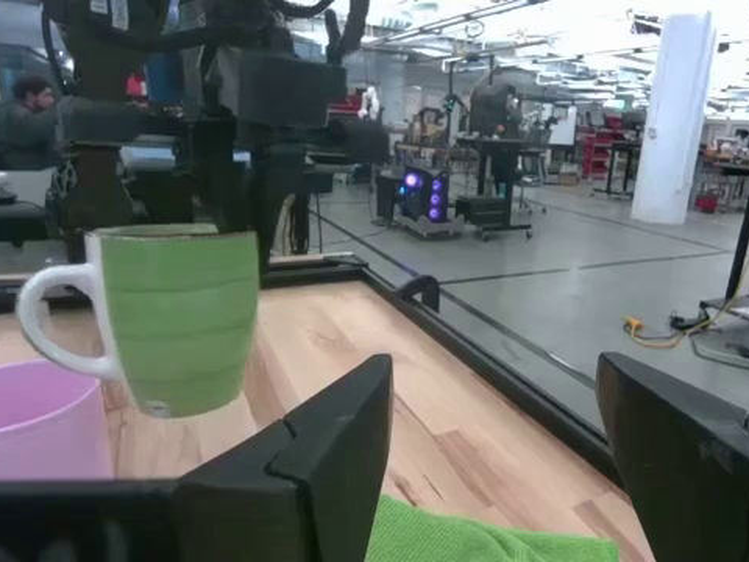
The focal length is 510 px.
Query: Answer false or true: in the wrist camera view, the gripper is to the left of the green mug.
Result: false
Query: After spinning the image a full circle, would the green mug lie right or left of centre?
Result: left
